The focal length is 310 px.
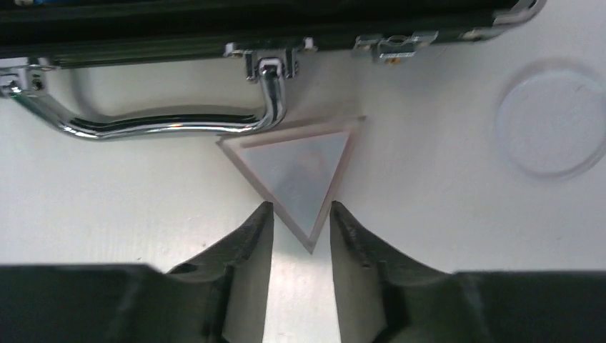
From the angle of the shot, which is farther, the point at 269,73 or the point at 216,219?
the point at 216,219

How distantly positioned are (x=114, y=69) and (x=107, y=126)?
1.11 inches

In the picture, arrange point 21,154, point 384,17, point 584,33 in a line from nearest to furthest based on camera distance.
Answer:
point 384,17, point 584,33, point 21,154

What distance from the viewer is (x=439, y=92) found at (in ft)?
0.47

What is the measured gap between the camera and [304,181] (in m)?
0.15

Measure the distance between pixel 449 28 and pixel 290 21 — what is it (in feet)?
0.18

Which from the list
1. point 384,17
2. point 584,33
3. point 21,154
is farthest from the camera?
point 21,154

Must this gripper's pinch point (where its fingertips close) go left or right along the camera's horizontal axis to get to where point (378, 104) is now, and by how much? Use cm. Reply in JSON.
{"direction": "right", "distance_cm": 3.6}

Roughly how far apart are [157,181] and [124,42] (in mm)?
69

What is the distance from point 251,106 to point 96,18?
0.217 ft

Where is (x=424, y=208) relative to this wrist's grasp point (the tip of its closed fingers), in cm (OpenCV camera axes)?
(6.0, 0.1, 0.2)

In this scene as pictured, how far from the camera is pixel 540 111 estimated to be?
0.14 m

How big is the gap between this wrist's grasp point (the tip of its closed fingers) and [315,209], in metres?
0.007

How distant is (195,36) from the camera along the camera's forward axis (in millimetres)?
111

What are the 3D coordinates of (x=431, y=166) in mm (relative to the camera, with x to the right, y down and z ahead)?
(61, -2, 147)

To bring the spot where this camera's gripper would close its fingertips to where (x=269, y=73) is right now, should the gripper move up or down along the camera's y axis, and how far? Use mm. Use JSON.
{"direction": "up", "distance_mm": 54}

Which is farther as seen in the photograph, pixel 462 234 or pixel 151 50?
pixel 462 234

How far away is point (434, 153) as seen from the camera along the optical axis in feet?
0.48

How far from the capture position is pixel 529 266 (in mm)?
153

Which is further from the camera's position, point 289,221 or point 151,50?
point 289,221

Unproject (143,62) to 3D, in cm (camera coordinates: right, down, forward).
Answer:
(-7.6, -5.1, 14.3)

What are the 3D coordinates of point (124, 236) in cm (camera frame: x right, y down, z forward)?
(-9.6, 3.5, 16.2)

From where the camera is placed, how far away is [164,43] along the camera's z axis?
0.369 feet

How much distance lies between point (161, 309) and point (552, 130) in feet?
0.57

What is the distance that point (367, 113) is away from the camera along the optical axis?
0.476 ft

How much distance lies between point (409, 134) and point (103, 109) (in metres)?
0.15

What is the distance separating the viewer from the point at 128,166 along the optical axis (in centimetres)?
15.6
